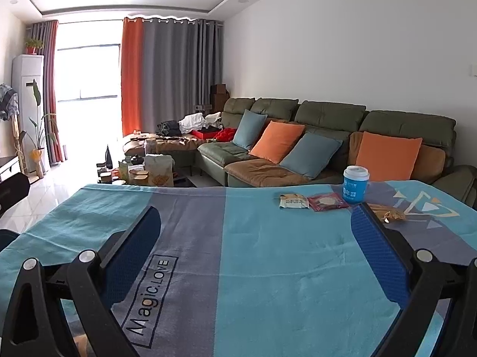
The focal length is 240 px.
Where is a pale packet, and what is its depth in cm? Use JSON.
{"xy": [294, 202], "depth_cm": 47.7}
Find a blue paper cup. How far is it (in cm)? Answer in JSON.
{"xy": [355, 184], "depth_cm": 46.9}
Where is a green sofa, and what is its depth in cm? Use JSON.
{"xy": [346, 153], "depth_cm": 160.9}
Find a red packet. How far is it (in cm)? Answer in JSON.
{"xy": [328, 203], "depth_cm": 47.5}
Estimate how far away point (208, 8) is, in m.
3.35
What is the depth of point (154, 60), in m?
3.46
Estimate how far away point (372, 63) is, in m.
1.68
